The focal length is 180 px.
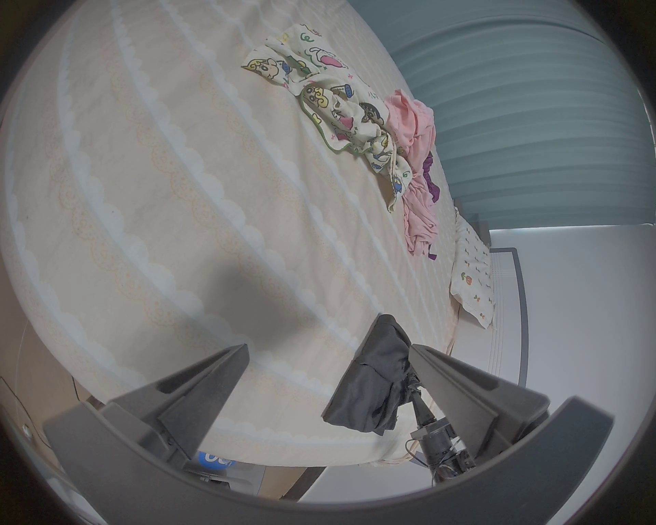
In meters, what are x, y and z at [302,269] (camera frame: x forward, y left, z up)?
(0.190, 0.027, -0.008)

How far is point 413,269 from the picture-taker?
1.369ft

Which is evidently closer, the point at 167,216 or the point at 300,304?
the point at 167,216

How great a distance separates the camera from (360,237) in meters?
0.261

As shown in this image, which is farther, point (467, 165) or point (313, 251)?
point (467, 165)

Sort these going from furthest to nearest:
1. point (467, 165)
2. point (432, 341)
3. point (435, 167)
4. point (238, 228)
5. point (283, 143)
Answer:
point (467, 165), point (435, 167), point (432, 341), point (283, 143), point (238, 228)

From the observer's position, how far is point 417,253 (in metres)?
0.395

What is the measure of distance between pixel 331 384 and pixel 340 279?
0.146 m

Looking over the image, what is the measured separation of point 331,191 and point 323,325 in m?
0.171

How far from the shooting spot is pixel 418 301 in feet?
1.448

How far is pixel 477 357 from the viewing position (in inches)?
27.08

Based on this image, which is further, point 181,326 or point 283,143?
point 283,143

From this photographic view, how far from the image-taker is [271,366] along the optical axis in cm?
15.7

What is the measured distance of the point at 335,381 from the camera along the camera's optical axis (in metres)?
0.220

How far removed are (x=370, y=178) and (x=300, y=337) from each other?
0.275 m

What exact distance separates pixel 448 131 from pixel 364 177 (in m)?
1.370

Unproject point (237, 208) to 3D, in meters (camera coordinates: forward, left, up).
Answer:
(0.142, 0.079, 0.048)

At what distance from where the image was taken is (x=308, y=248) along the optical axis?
19.4 cm

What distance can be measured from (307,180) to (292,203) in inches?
1.56

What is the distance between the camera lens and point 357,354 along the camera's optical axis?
0.255 metres

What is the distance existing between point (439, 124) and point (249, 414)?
170.9 centimetres

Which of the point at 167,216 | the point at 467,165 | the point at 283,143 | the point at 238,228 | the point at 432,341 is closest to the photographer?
the point at 167,216

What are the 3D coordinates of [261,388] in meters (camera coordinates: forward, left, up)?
(0.147, 0.065, -0.125)
